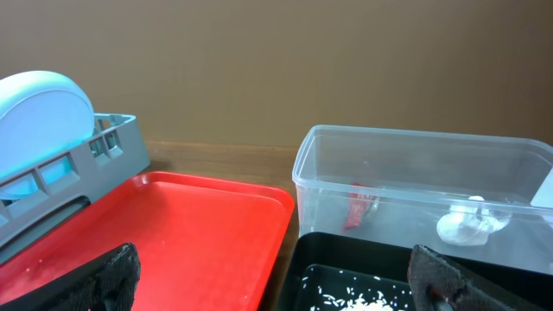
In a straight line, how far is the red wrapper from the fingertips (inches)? 8.3
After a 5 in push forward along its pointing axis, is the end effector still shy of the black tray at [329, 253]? yes
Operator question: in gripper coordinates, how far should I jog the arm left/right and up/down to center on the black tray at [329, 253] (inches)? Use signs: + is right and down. [2.5, 6.5]
